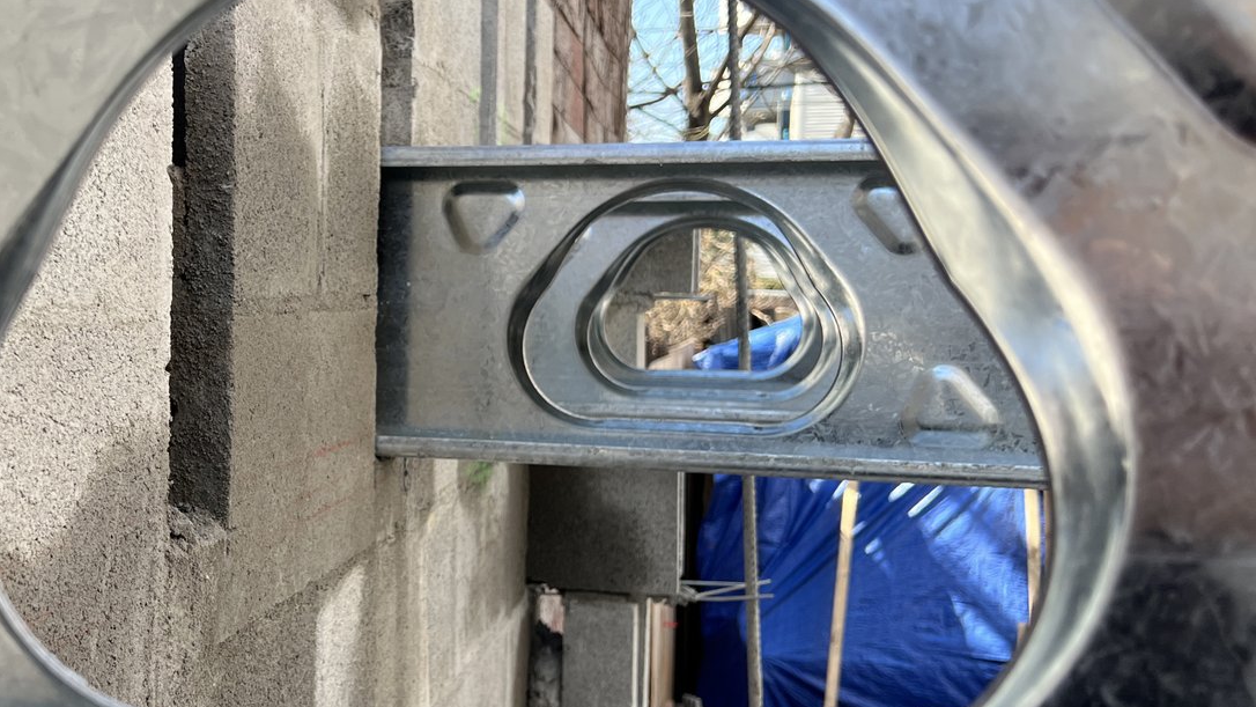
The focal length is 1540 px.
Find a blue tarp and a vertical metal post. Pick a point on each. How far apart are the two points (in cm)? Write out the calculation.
Blue tarp: pixel (894, 590), depth ≈ 279.8 cm
Vertical metal post: pixel (743, 336), depth ≈ 177.6 cm
Difference across the image ≈ 58.1 cm
Depth difference = 279.8 - 177.6 = 102.2 cm
Distance = √(difference across the image² + depth difference²) = √(58.1² + 102.2²) = 117.6 cm
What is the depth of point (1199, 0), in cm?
67.1
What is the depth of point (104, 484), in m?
0.919
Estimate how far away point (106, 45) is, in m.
0.703
